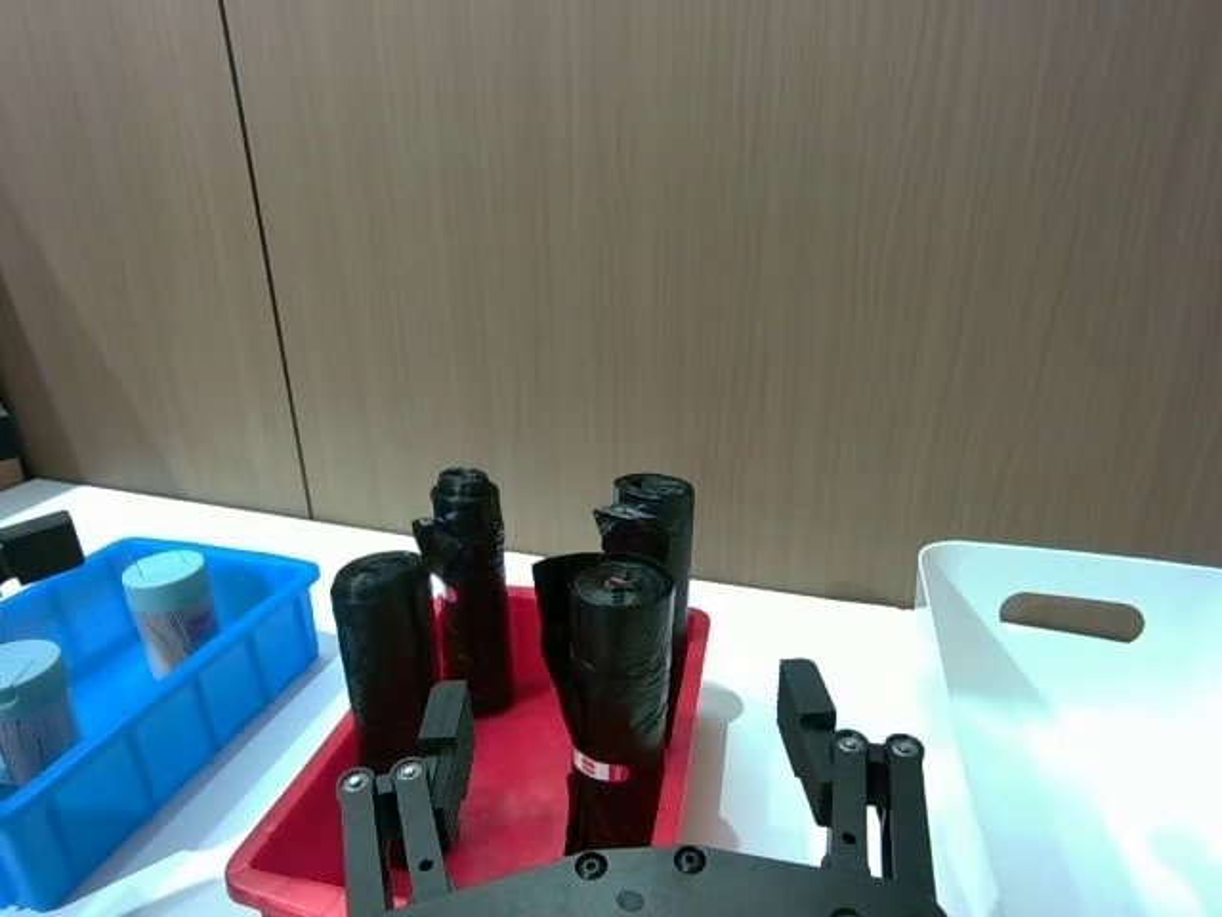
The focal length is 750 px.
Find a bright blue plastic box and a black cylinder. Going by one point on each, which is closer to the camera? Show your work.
Bright blue plastic box: at (149, 730), depth ≈ 40.3 cm
Black cylinder: at (379, 593), depth ≈ 33.0 cm
Compare the depths: 33.0 < 40.3
Closer to the camera: black cylinder
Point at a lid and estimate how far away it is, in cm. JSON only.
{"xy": [31, 663], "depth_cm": 40.2}
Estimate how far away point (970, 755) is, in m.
0.46
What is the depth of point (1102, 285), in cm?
48.4
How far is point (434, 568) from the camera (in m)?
0.45
